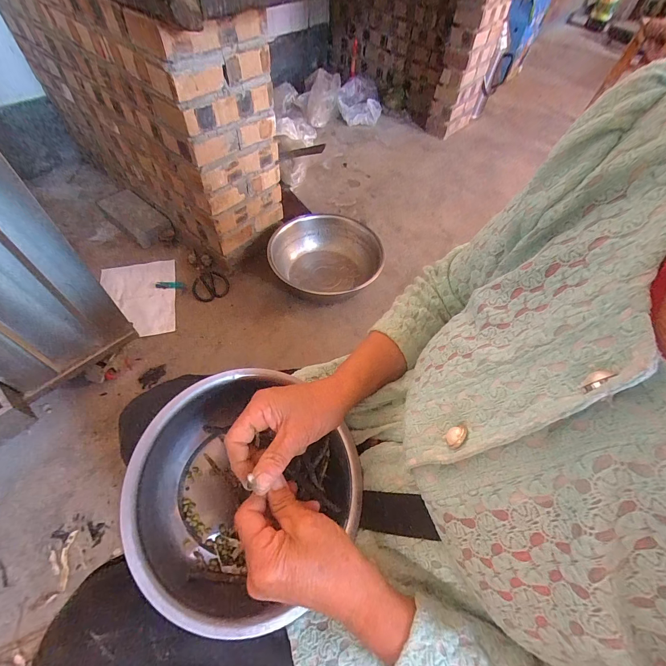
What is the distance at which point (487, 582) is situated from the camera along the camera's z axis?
0.212 metres

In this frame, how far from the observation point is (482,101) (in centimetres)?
154.0

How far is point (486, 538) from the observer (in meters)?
0.209

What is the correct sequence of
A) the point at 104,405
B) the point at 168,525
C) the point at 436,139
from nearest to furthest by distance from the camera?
the point at 168,525 < the point at 104,405 < the point at 436,139

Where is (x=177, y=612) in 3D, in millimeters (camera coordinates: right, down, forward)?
(-107, 192, 229)

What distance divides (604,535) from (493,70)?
1861 millimetres

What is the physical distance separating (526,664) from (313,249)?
3.244ft

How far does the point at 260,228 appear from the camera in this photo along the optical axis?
999 millimetres

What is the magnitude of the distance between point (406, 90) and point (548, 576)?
195.8 cm

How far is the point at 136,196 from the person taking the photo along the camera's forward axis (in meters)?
1.096

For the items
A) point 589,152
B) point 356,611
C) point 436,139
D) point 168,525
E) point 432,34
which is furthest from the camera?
point 436,139

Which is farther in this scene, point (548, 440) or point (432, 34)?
point (432, 34)

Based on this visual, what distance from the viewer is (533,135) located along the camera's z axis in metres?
1.553

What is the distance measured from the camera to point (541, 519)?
0.610 ft

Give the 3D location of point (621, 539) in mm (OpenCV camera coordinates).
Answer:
(138, 99, 159)

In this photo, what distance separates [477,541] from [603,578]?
0.070 m

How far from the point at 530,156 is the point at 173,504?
1786 millimetres

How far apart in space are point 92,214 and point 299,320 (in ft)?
2.793

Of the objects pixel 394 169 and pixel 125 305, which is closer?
pixel 125 305

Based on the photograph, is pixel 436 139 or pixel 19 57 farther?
pixel 436 139

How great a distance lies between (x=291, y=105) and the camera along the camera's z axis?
1.475m

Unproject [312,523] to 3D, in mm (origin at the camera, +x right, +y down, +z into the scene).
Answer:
(-16, 143, 250)

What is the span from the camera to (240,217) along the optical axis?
3.046 feet
